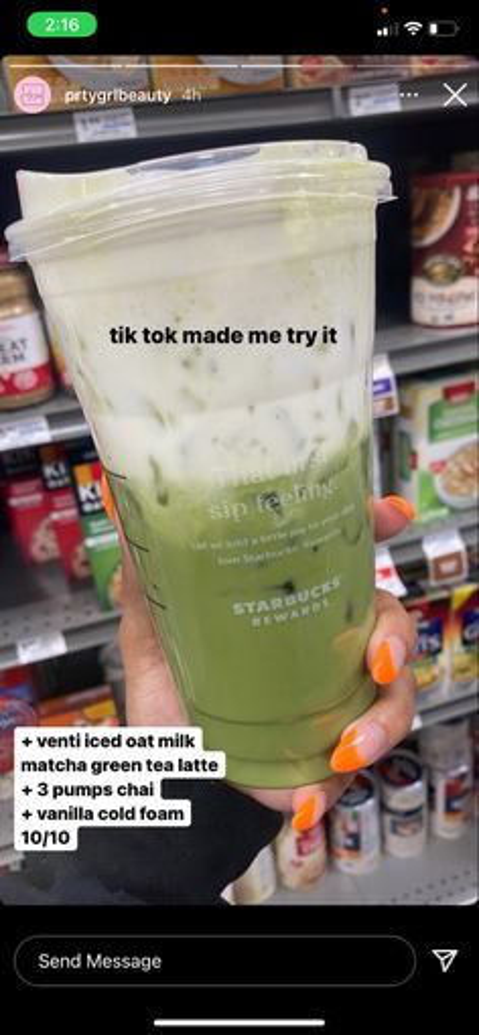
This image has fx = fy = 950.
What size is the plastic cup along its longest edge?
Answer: ~17.5 centimeters
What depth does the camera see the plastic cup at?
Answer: ~25.6 centimeters
